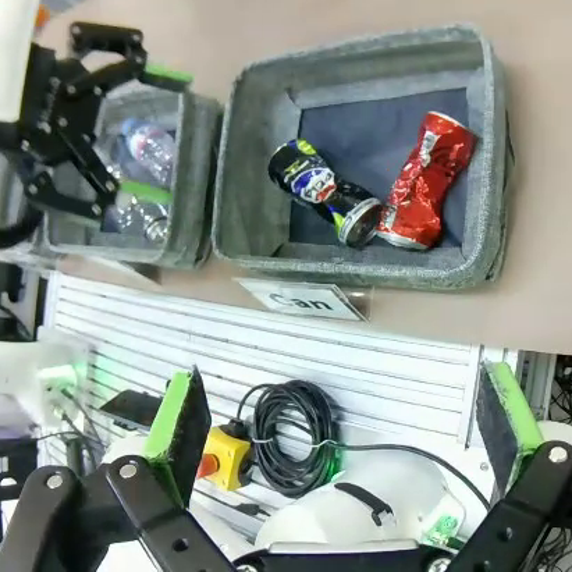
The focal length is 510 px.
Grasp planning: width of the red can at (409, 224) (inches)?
1.9 in
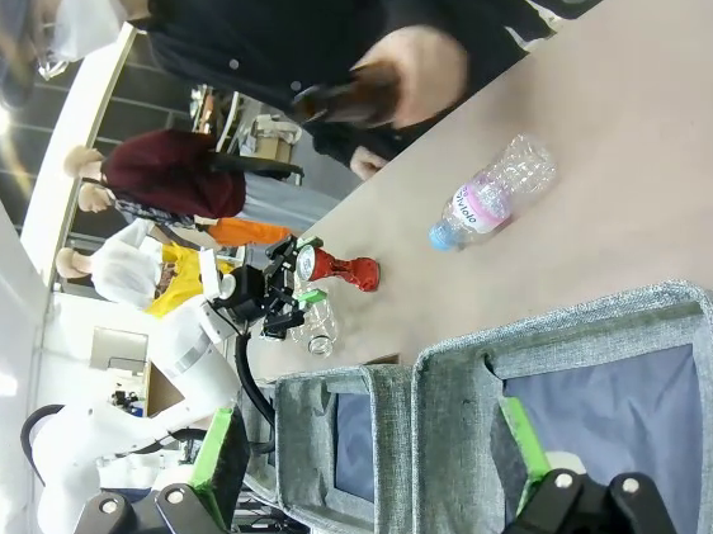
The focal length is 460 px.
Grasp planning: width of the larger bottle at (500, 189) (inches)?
2.2 in
